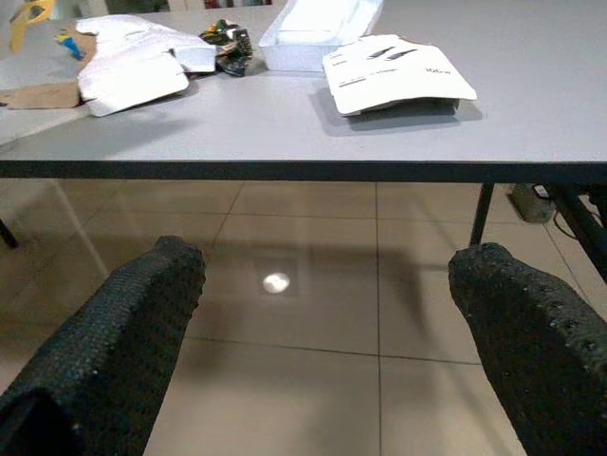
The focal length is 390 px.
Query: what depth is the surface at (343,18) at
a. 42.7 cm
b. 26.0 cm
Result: a
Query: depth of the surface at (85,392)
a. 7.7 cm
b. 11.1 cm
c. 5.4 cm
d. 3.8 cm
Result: c
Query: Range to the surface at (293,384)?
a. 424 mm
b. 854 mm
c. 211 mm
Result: b
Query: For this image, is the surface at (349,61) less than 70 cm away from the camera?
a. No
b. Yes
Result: b
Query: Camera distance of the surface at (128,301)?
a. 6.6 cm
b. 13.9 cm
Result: a
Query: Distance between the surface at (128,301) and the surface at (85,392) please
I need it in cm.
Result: 1.6 cm
